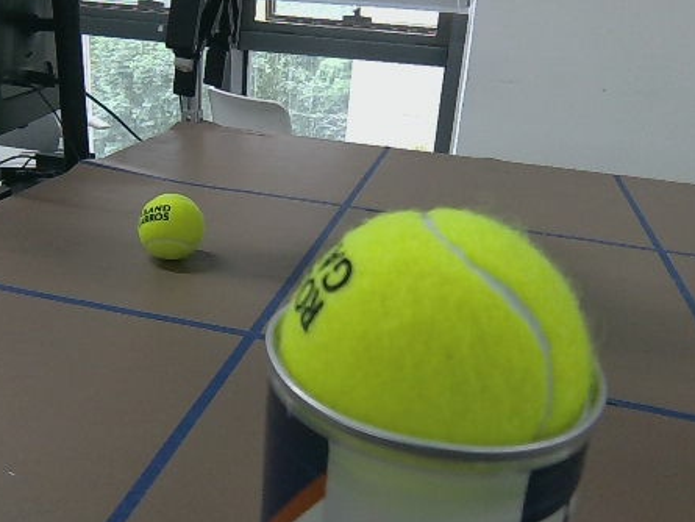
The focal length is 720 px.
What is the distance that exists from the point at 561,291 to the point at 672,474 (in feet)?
1.328

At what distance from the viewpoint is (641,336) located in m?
0.689

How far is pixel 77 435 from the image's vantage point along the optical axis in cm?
46.2

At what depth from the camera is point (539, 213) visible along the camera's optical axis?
102.9 cm

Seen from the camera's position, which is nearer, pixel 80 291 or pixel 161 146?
pixel 80 291

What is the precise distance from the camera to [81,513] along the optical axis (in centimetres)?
39.8

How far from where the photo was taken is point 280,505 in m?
0.160

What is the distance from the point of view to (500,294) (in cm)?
14.2

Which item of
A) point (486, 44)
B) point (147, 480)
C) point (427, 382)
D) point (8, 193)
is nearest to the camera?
point (427, 382)

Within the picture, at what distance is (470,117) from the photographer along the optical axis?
7.891 feet

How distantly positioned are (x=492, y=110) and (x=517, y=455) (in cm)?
235.6

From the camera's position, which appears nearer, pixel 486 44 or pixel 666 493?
pixel 666 493

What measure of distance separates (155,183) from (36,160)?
47.0 centimetres

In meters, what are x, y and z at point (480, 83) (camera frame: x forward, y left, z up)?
(2.366, -0.427, 0.573)

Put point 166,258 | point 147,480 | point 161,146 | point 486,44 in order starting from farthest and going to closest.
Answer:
point 486,44
point 161,146
point 166,258
point 147,480

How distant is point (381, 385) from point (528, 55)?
2.348 m

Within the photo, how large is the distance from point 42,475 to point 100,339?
17.0 cm

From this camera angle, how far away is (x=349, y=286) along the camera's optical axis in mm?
147

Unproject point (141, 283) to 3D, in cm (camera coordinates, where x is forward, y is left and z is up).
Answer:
(68.5, 19.8, -2.2)

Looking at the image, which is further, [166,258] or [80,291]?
[166,258]

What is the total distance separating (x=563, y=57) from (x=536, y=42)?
0.094 metres

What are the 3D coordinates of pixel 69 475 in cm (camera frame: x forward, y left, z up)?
(42.5, 16.6, -12.8)

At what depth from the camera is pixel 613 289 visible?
2.591 feet
